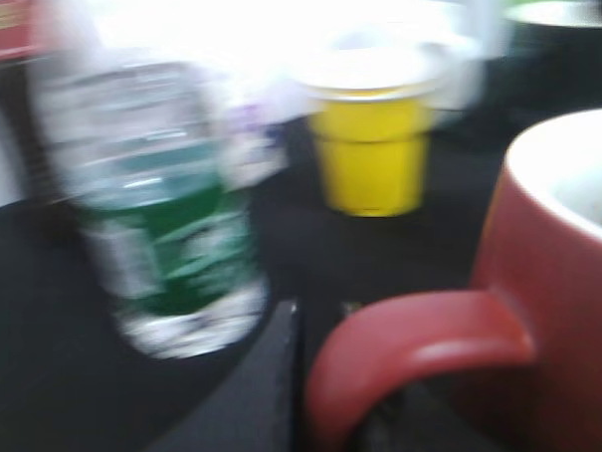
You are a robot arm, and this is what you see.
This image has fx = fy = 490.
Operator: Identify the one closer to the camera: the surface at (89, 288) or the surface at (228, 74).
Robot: The surface at (89, 288).
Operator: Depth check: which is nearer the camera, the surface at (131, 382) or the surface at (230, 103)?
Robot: The surface at (131, 382).
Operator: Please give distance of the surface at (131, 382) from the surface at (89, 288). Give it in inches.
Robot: Around 3.0 in.
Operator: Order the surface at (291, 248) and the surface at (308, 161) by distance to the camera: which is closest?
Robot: The surface at (291, 248).
